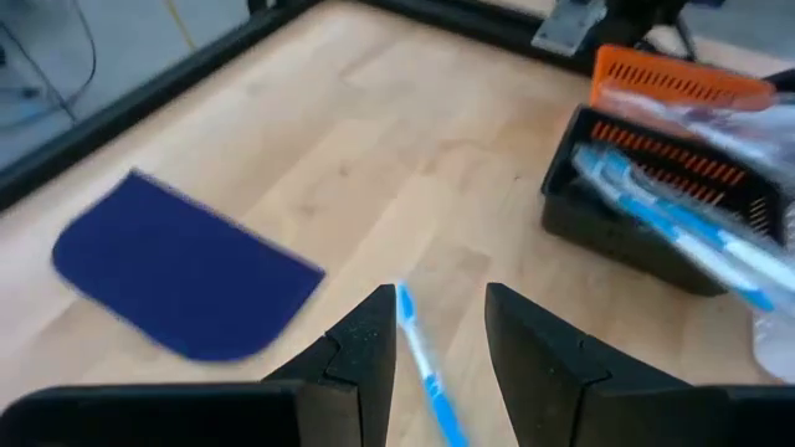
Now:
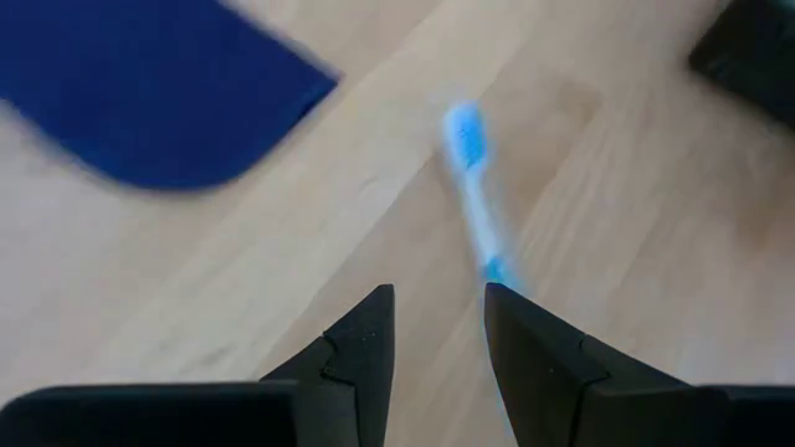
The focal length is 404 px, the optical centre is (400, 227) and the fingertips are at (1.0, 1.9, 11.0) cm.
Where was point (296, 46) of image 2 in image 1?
[295, 256]
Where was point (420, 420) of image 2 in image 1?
out of view
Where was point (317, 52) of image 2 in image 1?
[308, 258]
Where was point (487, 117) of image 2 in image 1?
[414, 287]
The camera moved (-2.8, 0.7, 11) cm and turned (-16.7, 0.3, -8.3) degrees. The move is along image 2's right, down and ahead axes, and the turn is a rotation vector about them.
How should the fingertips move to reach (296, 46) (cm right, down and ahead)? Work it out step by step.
In image 1: (295, 256)
Lens distortion: small
Corrected for the turn = (295, 256) rotated by (16.7, -0.3, 8.3) degrees = (295, 121)
Shift in y = 121 - 46 = 75 px
Pixels from centre = 121 - 227 = -106 px
Depth = (focal length * move down - pixels from centre * move ahead) / shift = (404 * 0.7 - (-106) * 11) / 75 = (282.8 - (-1166)) / 75 = 1448.8 / 75 = 19.3 cm
Right of the camera = (x - centre x) * depth / focal length = (296 - 400) * 19.3 / 404 = -5.0 cm
Down from the camera = (y - centre y) * depth / focal length = (46 - 227) * 19.3 / 404 = -8.6 cm
From the fingertips = (right, down, depth) - fingertips = (-5.0, -8.6, 19.3) - (1.0, 1.9, 11.0) = (-6.0, -10.5, 8.3) cm
If I closed now, would that point be between the fingertips? no
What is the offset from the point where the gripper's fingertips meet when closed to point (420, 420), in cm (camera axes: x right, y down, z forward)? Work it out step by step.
In image 1: out of view, so can't triangulate
Depth by eye ≈ 14.0 cm
Right of the camera = (x - centre x) * depth / focal length = (420 - 400) * 14.0 / 404 = 0.7 cm
Down from the camera = (y - centre y) * depth / focal length = (420 - 227) * 14.0 / 404 = 6.7 cm
From the fingertips = (right, down, depth) - fingertips = (0.7, 6.7, 14.0) - (1.0, 1.9, 11.0) = (-0.3, 4.8, 3.0) cm
If I closed now, would that point be between the fingertips? no
